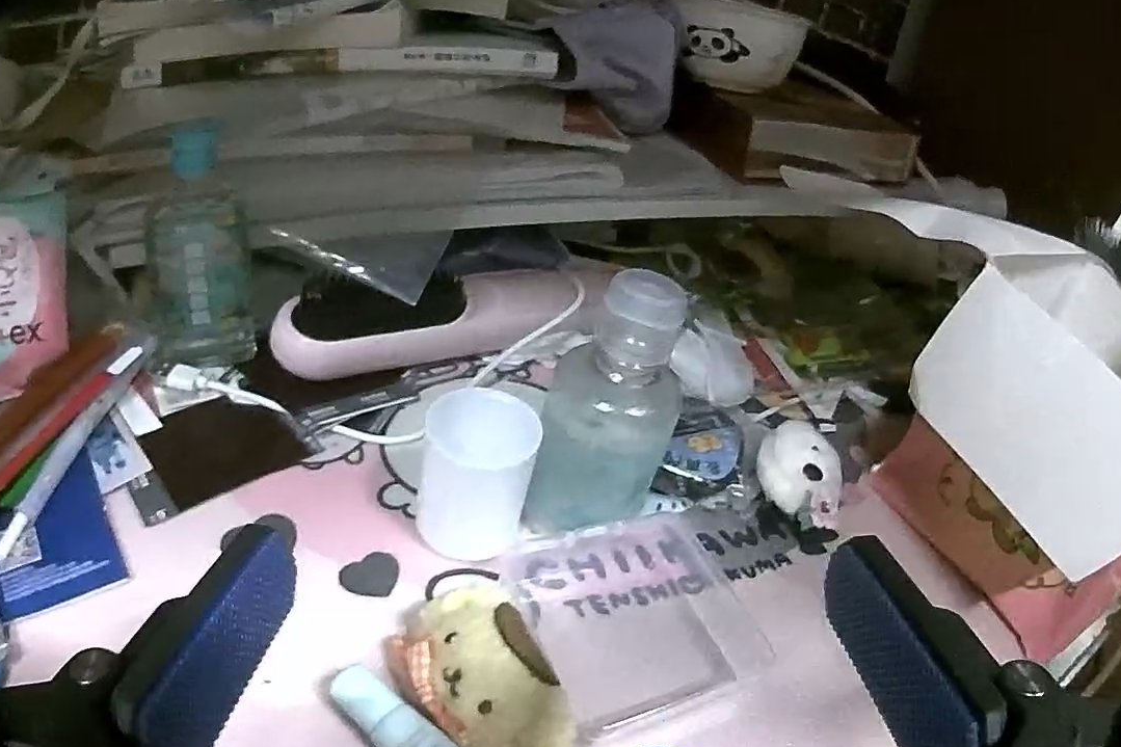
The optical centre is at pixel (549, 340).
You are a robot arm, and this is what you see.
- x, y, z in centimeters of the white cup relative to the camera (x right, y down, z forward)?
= (-2.3, 3.2, 20.1)
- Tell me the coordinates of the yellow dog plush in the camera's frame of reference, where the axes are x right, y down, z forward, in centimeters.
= (-1.9, 8.8, 16.4)
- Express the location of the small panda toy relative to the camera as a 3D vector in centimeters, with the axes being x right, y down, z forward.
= (11.1, 4.6, 26.3)
